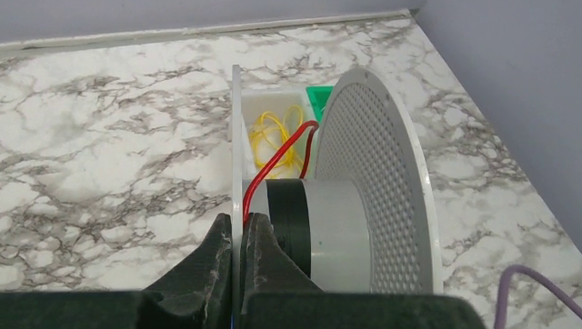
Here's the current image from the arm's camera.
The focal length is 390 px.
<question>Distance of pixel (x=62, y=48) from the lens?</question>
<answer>631 millimeters</answer>
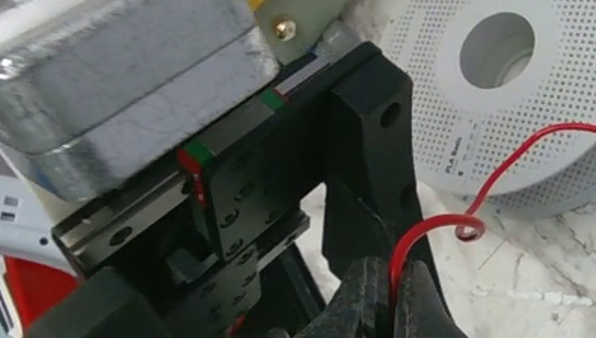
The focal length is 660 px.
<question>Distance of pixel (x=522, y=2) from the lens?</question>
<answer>413 millimeters</answer>
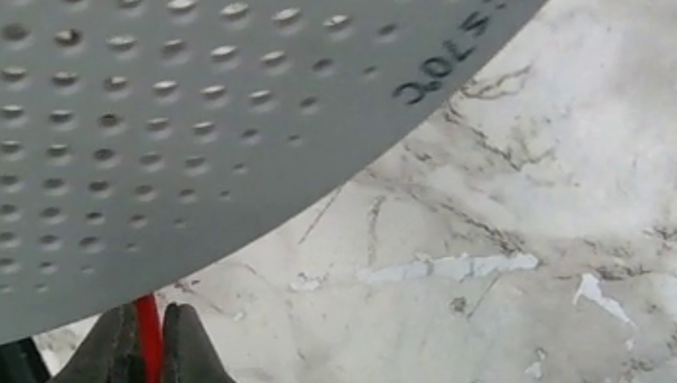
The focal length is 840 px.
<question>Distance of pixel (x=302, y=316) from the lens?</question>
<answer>297 millimeters</answer>
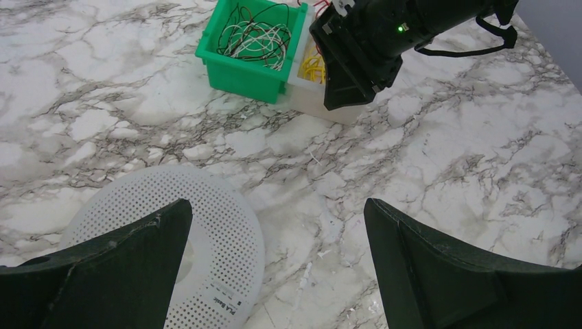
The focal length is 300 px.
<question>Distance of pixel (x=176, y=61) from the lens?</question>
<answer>451 millimeters</answer>
